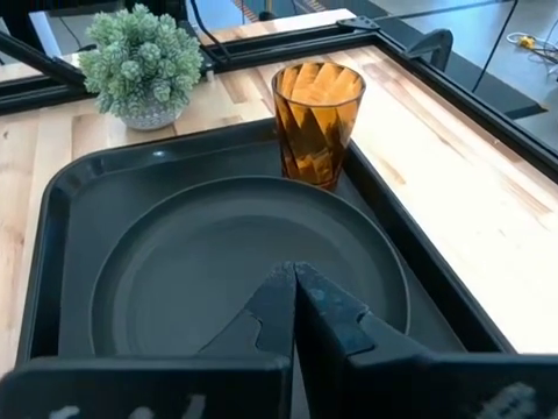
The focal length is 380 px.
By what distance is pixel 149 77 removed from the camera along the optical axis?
43.0 centimetres

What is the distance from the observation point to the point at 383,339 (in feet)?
0.210

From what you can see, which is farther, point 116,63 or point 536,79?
point 536,79

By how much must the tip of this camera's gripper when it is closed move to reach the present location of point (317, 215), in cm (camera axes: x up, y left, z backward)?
(1.3, -3.2, -26.0)

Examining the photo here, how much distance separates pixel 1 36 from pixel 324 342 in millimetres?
616

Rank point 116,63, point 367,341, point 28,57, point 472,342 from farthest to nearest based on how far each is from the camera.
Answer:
1. point 28,57
2. point 116,63
3. point 472,342
4. point 367,341

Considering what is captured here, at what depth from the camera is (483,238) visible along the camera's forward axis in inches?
15.15

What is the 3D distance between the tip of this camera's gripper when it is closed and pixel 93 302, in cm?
24.0

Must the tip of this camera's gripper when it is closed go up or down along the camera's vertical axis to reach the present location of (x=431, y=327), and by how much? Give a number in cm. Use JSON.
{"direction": "down", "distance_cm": 7.7}

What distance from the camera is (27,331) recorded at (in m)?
0.284

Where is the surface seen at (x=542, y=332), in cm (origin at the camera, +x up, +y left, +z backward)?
(-10.0, -21.5, -31.6)

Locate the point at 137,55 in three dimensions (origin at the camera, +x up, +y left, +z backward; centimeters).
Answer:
(17.5, 16.1, -41.9)

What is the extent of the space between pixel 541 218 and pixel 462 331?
18.2cm

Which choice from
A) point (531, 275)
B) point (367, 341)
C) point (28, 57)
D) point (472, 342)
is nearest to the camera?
point (367, 341)

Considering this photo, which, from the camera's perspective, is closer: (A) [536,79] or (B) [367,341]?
(B) [367,341]

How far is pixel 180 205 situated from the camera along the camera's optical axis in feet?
1.204

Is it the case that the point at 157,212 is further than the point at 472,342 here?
Yes

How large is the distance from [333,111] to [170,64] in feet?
0.677

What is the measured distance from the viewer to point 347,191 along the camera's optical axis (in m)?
0.427

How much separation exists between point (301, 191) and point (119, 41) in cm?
26.6

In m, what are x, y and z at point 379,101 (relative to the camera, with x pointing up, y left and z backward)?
(0.158, -0.147, -0.561)

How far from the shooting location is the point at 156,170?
0.452m

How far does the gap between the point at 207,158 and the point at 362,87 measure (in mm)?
204

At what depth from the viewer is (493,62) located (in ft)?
8.009

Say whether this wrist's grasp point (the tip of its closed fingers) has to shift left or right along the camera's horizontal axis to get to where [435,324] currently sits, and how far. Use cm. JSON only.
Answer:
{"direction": "right", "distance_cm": 12.4}

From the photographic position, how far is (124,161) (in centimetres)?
45.1

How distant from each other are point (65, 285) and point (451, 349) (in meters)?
0.338
